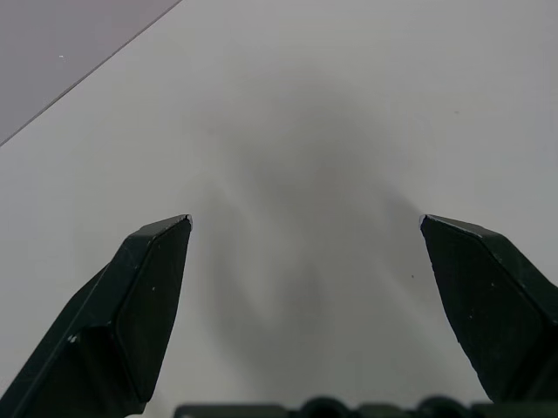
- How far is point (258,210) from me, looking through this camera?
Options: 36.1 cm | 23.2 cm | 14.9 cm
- 14.9 cm
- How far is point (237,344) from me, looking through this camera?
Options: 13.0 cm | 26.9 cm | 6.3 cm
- 13.0 cm
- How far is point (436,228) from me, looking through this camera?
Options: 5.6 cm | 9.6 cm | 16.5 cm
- 9.6 cm
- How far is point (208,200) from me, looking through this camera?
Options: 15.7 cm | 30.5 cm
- 15.7 cm
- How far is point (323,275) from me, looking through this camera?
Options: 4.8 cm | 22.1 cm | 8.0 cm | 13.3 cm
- 13.3 cm
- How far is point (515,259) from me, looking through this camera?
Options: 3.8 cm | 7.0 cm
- 7.0 cm
